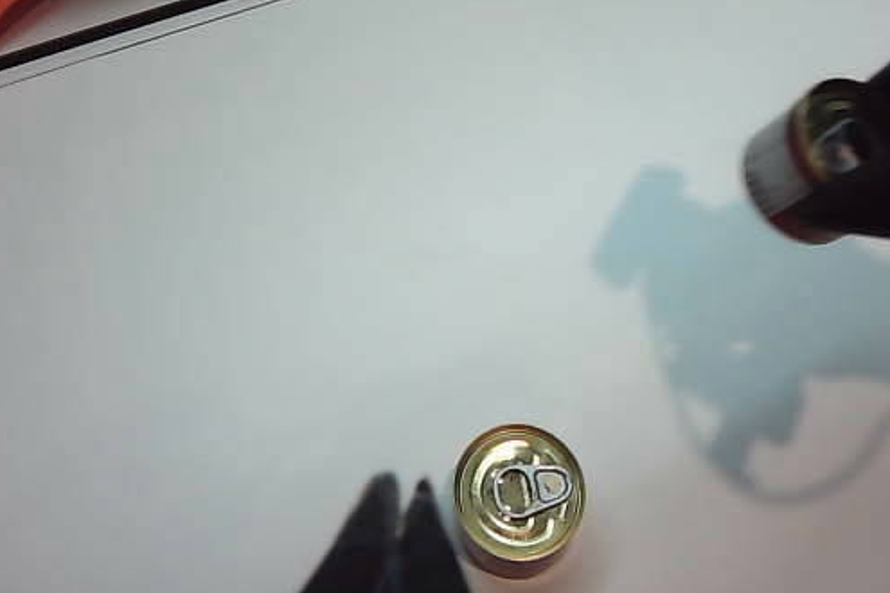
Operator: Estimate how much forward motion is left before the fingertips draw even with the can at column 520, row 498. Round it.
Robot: 15 cm in the pointing direction.
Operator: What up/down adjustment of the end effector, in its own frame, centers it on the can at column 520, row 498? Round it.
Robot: Move the gripper 17 cm down.
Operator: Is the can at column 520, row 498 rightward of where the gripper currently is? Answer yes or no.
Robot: Yes.
